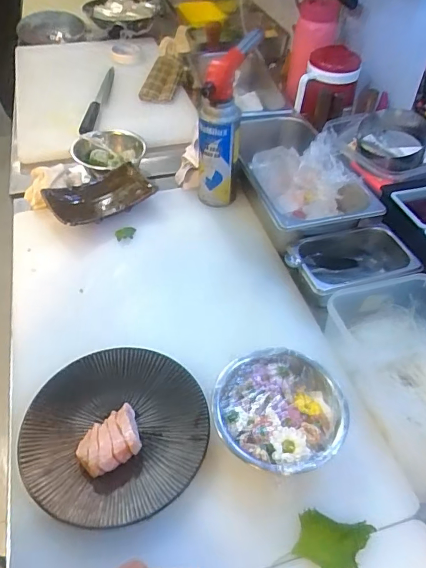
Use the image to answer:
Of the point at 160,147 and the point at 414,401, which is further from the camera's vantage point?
the point at 160,147

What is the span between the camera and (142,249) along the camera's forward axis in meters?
0.703

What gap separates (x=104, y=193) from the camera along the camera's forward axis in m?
0.761

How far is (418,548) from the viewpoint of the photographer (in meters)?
0.423

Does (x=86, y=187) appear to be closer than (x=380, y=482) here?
No

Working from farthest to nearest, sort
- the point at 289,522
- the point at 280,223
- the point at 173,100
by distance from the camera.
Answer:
the point at 173,100 → the point at 280,223 → the point at 289,522

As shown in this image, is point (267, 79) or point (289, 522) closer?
point (289, 522)

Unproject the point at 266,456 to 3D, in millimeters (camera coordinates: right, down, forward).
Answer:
(54, 172, 437)

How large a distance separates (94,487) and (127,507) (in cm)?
4.1

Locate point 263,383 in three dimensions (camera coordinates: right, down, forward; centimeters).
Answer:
(5.6, 10.9, 48.1)

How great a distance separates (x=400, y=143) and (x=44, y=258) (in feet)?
2.201

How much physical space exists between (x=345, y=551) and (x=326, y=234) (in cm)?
41.3

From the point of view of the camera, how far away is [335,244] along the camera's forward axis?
673mm

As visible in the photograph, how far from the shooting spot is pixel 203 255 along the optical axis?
2.258 feet

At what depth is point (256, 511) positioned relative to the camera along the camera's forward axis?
1.416 feet

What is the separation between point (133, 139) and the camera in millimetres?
874

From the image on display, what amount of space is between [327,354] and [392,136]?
488 mm

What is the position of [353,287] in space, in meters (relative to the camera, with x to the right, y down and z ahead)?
(0.186, 0.004, 0.584)

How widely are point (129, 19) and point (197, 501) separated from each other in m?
1.349

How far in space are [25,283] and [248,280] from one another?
1.077 ft

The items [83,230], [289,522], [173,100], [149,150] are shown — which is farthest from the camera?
[173,100]

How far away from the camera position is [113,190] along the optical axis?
0.764 meters

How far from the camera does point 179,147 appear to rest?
93.4 centimetres
